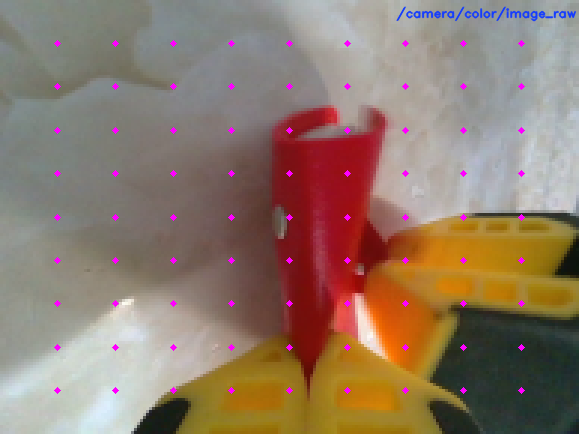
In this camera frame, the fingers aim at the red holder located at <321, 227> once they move up.
